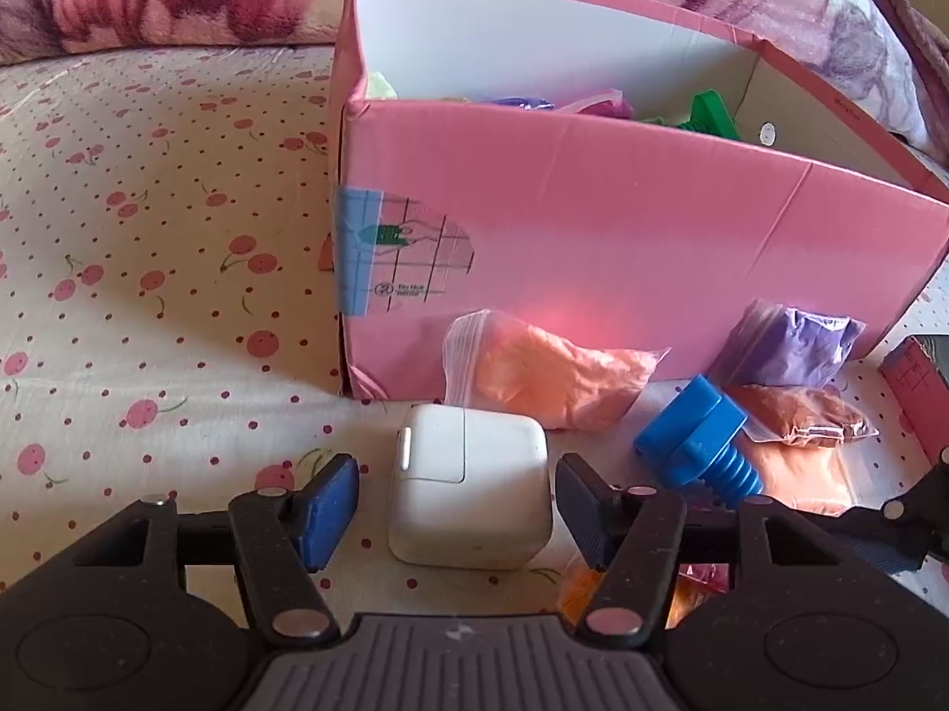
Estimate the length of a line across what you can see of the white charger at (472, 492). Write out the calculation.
True size ≈ 4.6 cm
Edge pixels: (467, 568), (478, 410)
Apparent size = √((478 − 467)² + (568 − 410)²) = 158 px
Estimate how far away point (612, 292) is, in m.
0.156
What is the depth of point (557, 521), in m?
0.159
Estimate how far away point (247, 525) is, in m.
0.085
